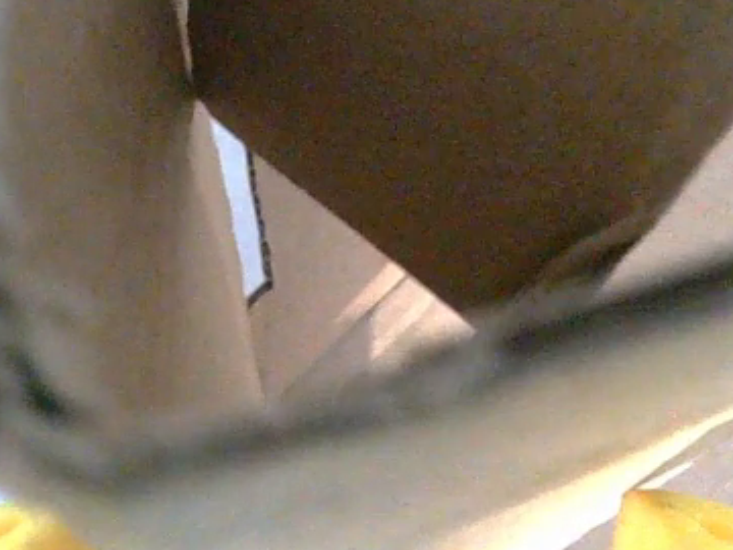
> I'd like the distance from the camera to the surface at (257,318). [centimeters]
22.1 centimeters.
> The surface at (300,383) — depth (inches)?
I'd say 8.7 inches.
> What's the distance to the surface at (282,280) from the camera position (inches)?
Maybe 8.8 inches.
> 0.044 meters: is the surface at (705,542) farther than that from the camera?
Yes.
